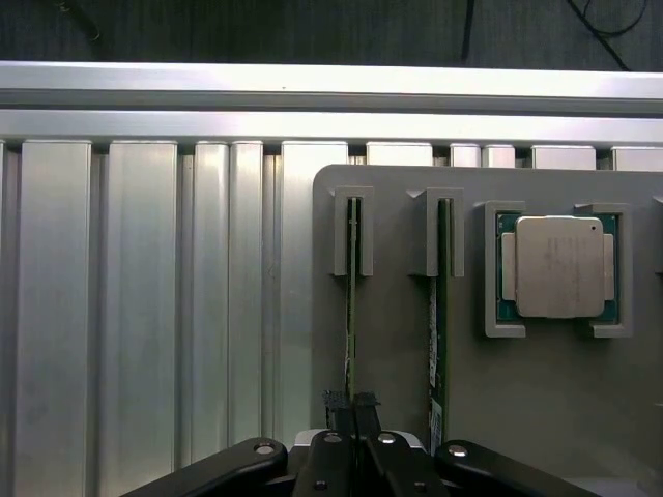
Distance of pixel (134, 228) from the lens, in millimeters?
Pixel (134, 228) sits about 187 millimeters away.

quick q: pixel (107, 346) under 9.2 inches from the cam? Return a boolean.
true

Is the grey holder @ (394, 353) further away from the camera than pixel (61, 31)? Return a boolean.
false

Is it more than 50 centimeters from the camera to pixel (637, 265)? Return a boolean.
false

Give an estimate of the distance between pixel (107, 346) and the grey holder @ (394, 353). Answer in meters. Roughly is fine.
Somewhere around 0.13 meters.

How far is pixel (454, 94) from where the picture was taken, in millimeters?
That's 195 millimeters.

